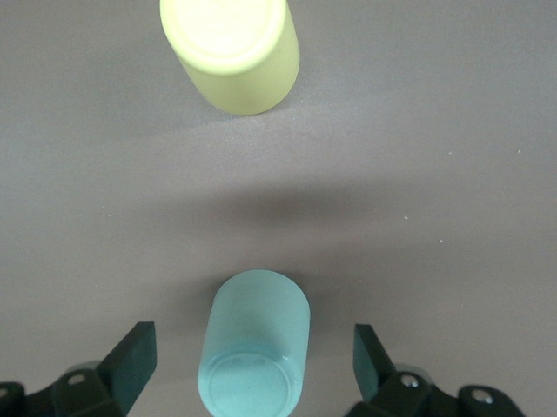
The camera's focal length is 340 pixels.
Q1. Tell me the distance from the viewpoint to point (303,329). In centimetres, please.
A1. 21.7 centimetres

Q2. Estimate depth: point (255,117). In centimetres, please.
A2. 23.4 centimetres

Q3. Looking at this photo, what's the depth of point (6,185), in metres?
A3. 0.244 metres

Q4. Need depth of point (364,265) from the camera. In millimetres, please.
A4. 250 millimetres

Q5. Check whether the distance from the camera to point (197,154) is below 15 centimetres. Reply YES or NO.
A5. NO

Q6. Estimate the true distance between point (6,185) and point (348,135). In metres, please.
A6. 0.250 metres

